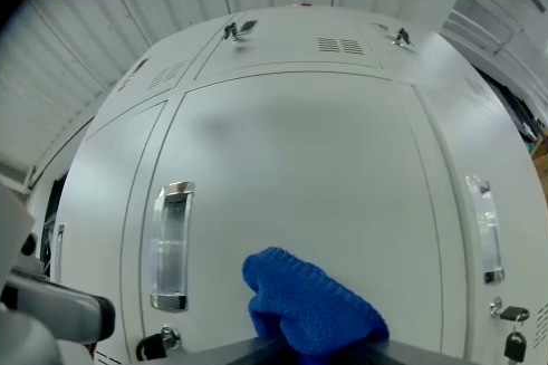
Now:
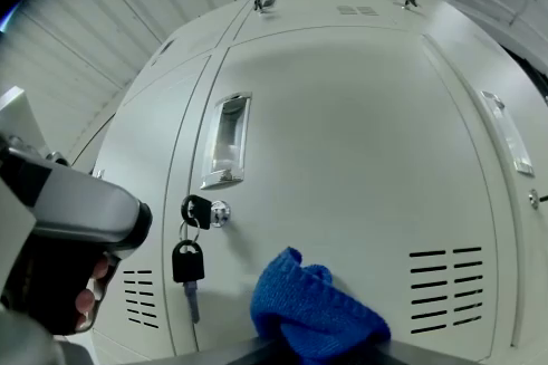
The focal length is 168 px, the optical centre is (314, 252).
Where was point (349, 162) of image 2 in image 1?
hidden
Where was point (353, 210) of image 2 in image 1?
hidden
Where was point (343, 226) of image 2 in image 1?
hidden
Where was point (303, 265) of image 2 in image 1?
out of view
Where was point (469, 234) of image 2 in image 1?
hidden
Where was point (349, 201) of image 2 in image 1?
hidden
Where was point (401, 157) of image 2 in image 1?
hidden
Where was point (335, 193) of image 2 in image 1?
hidden
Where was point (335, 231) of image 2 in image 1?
out of view
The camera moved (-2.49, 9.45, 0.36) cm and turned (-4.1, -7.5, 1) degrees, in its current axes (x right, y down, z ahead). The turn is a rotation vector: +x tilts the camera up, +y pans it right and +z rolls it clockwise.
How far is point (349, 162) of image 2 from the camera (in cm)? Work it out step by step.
In image 1: hidden, so can't triangulate
Depth: about 11.2 cm
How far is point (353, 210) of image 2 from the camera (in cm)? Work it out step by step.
In image 1: hidden, so can't triangulate
Depth: about 11.1 cm
